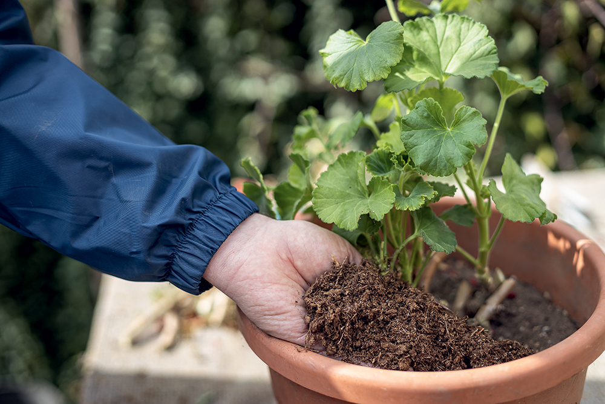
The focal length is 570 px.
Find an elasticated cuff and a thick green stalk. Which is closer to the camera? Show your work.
Elasticated cuff: at (207, 240), depth ~ 47.2 cm
Thick green stalk: at (481, 225), depth ~ 52.5 cm
Comparison: 47.2 < 52.5
Answer: elasticated cuff
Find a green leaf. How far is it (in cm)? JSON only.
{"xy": [451, 46], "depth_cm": 48.1}
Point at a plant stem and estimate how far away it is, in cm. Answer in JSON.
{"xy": [492, 137], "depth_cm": 50.5}
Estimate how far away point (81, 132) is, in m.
0.46
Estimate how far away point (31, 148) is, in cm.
45.5
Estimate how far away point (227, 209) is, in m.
0.49
